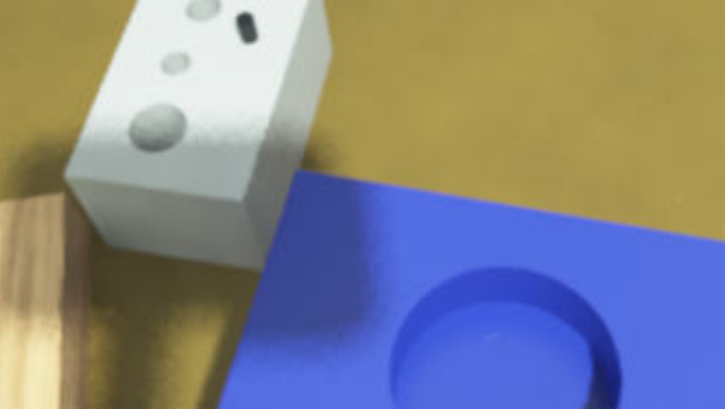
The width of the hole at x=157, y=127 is 1.6 cm.
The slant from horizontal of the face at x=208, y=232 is 90 degrees.
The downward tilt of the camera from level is 60 degrees.
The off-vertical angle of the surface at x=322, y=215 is 90 degrees.
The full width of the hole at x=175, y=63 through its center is 0.9 cm.
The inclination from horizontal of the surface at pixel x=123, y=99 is 0 degrees.
